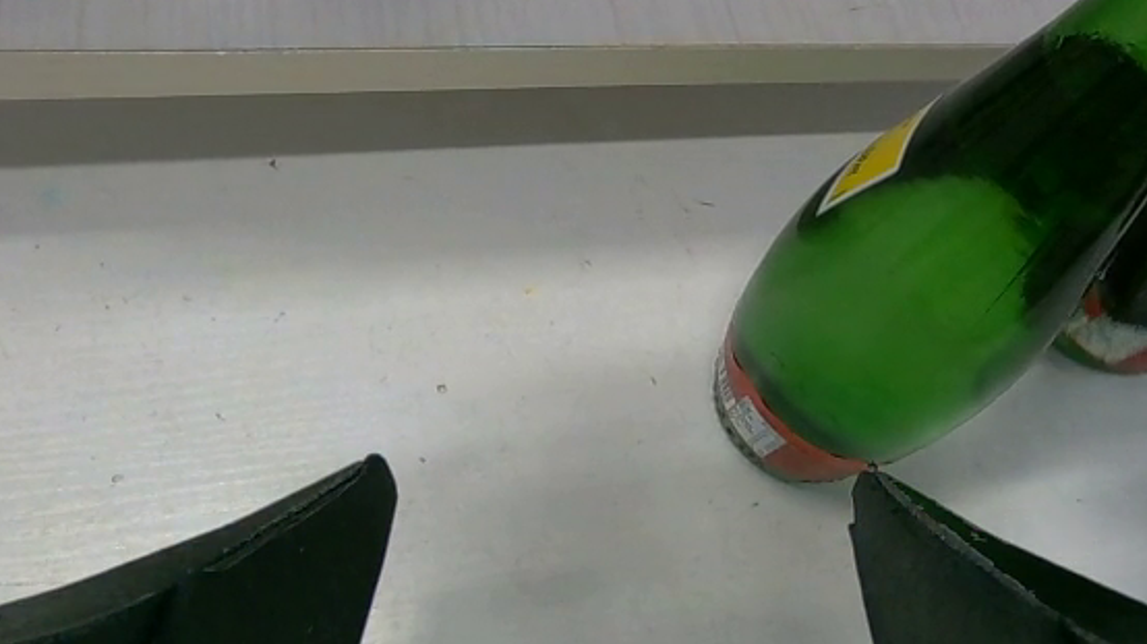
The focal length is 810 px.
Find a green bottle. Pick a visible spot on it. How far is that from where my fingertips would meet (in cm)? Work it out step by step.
Where the fingertips would meet: pixel (618, 485), depth ≈ 14.9 cm
Green bottle: pixel (936, 264), depth ≈ 16.1 cm
Ahead = object depth − fingertip depth = 16.1 − 14.9 = 1.2 cm
Right of the fingertips ≈ 6.3 cm
Down from the fingertips ≈ -4.2 cm
Straight-line distance = √(ahead² + right² + down²) = √(1.2² + 6.3² + (-4.2)²) = 7.7 cm
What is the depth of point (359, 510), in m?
0.13
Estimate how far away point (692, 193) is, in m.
0.29
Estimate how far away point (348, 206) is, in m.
0.26
